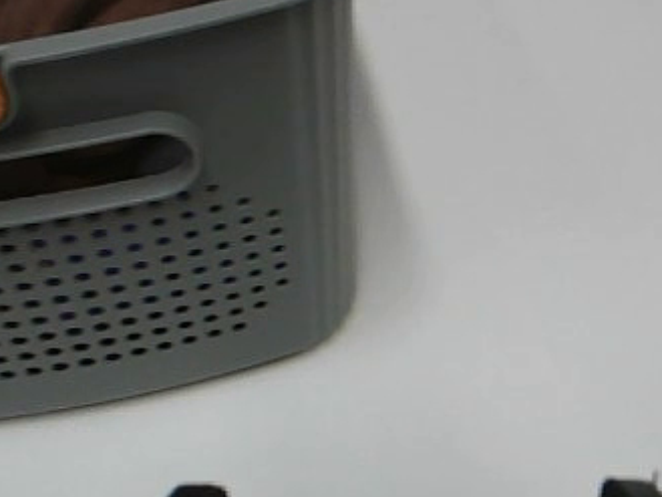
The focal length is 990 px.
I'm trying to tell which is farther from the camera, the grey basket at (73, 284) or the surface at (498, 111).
surface at (498, 111)

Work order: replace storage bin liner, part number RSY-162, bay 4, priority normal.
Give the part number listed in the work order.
The part number is RSY-162.

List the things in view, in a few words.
Grey perforated basket, pale surface, dark gripper tips

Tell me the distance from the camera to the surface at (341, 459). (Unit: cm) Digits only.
41.9

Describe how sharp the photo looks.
The photo looks somewhat soft and slightly blurry.

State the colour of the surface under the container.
The surface is white.

